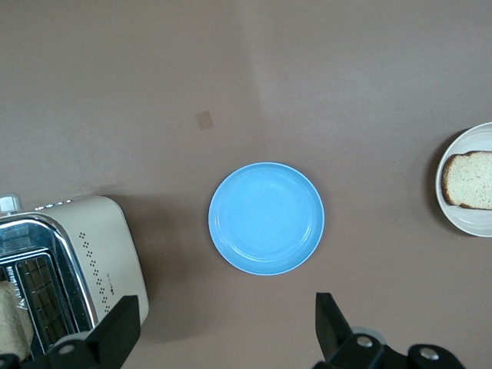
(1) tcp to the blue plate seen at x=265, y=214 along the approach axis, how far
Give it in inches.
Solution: ~14.2 inches
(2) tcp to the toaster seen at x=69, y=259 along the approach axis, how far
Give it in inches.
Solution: ~7.5 inches
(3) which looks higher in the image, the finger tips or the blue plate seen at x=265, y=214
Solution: The blue plate seen at x=265, y=214
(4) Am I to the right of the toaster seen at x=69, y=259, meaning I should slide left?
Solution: Yes
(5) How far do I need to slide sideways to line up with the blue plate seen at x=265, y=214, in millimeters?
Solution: Right by 40 millimeters
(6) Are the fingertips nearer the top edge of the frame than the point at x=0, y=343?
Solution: Yes
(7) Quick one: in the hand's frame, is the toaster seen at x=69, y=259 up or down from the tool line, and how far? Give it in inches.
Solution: Down by 1.6 inches
